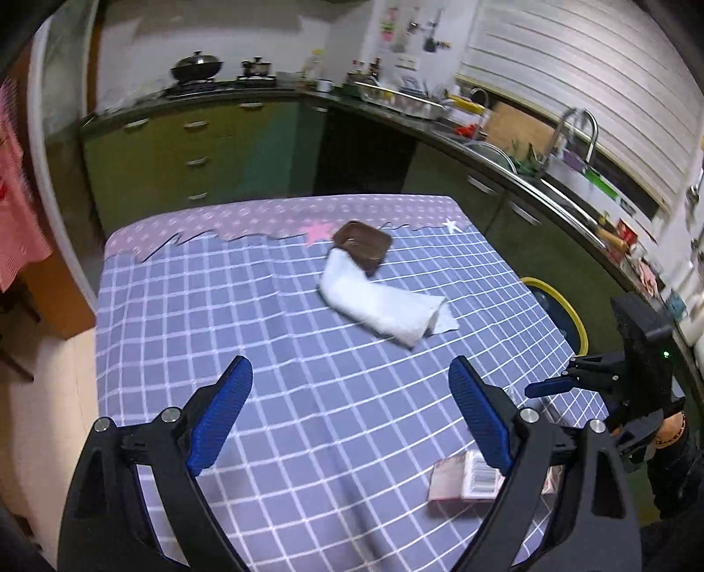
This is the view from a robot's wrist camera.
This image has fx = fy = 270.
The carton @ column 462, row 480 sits 5.5 in from the camera.
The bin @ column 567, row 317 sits 19.4 in from the camera.
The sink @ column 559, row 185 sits 36.1 in from the camera.
